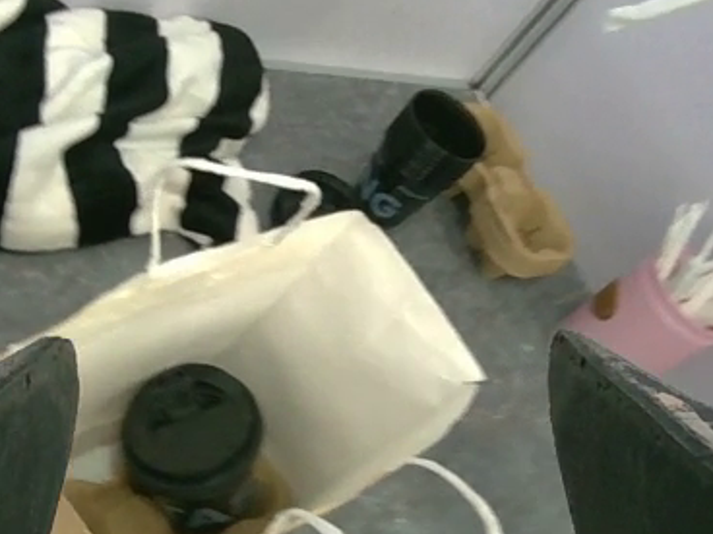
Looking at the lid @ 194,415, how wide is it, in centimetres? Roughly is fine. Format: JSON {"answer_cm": 9}
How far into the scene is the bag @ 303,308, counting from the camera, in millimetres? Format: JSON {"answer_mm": 517}
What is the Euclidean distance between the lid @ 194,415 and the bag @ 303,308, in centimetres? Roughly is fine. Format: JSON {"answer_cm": 10}
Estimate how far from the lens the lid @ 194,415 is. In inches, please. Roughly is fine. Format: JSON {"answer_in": 21}
